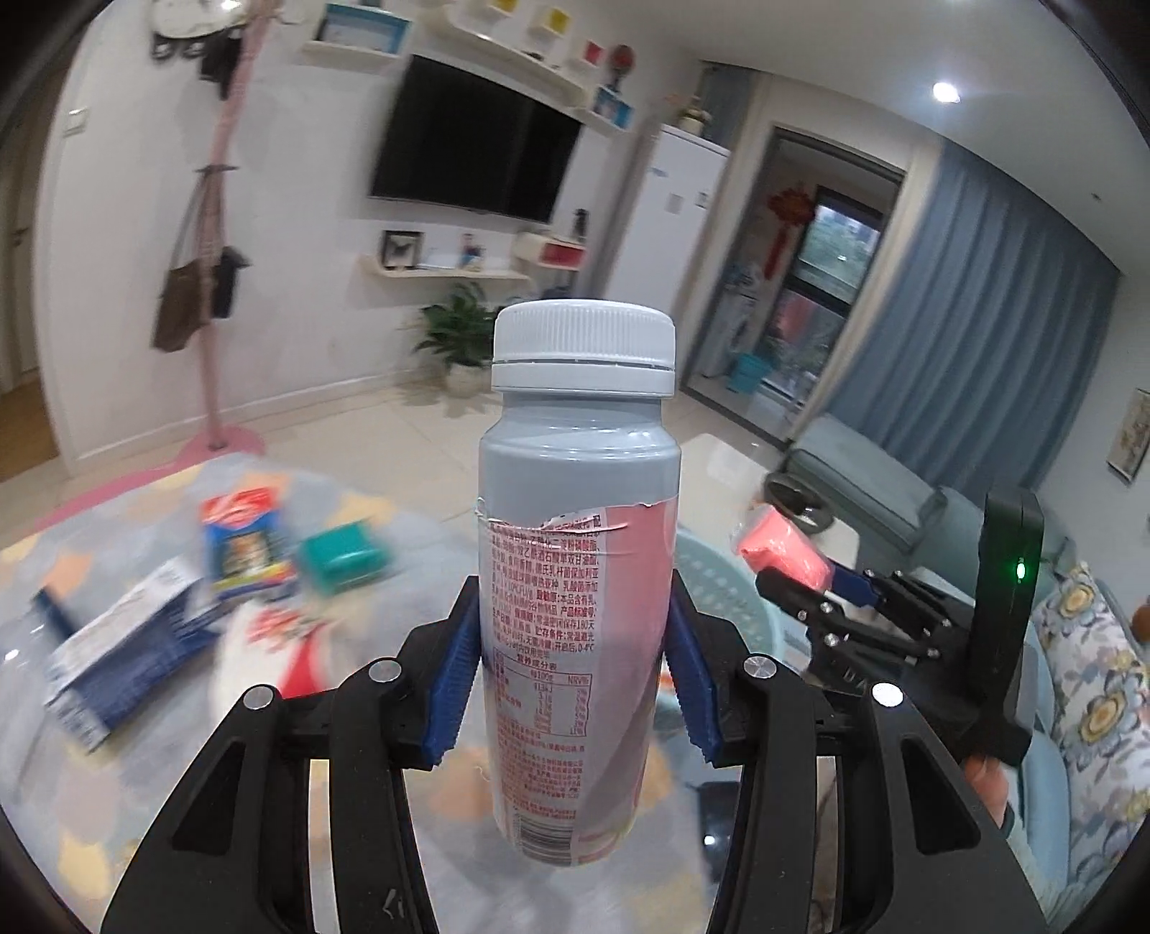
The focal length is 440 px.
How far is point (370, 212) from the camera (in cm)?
138.3
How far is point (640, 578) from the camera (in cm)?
9.0
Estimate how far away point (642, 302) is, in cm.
253.9
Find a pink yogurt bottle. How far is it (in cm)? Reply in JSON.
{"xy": [578, 575], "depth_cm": 8.5}
